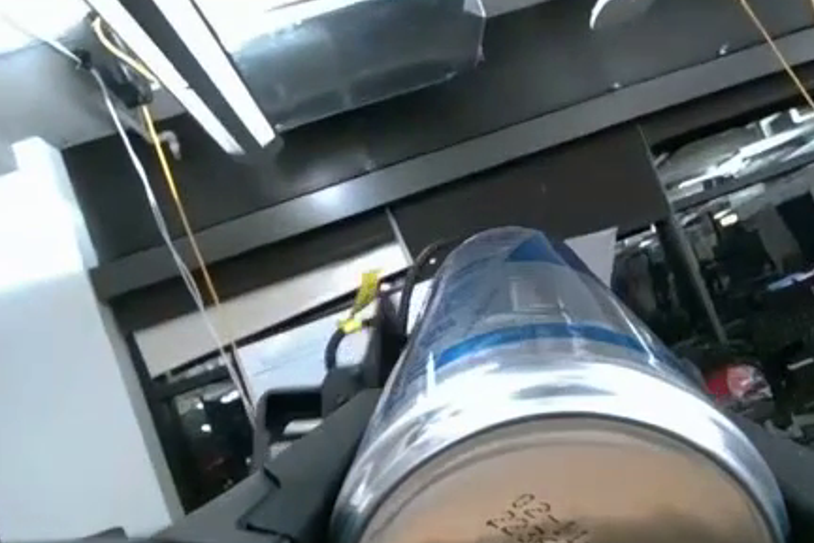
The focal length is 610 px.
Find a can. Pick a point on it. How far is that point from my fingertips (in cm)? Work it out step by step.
Where the fingertips would meet: pixel (546, 415), depth ≈ 10.9 cm
Can: pixel (560, 519), depth ≈ 6.3 cm
Forward = object depth - fingertip depth = 6.3 - 10.9 = -4.6 cm
Right of the fingertips ≈ -0.3 cm
Down from the fingertips ≈ 0.3 cm
Straight-line distance = √(forward² + right² + down²) = √((-4.6)² + (-0.3)² + 0.3²) = 4.6 cm
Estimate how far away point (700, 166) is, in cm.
360.2
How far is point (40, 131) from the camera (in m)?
3.062
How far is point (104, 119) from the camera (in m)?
3.159
